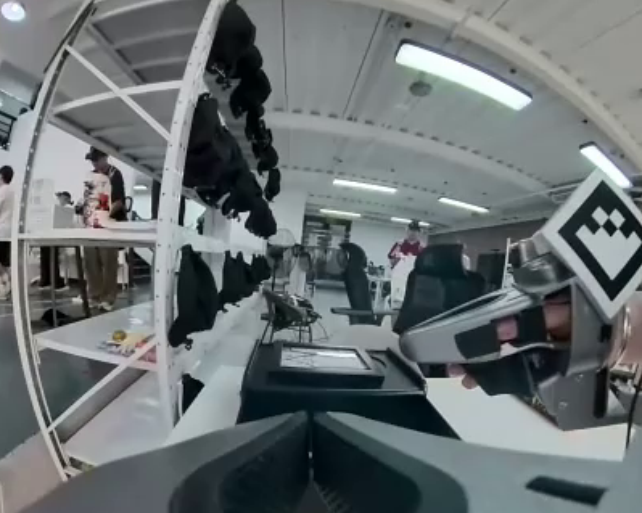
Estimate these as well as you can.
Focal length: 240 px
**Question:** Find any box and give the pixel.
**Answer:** (329,388)

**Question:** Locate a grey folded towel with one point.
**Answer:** I'd need a view that shows the grey folded towel, and this one doesn't.

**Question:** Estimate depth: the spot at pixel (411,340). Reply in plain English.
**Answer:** The camera is separated from the spot at pixel (411,340) by 16.9 cm.

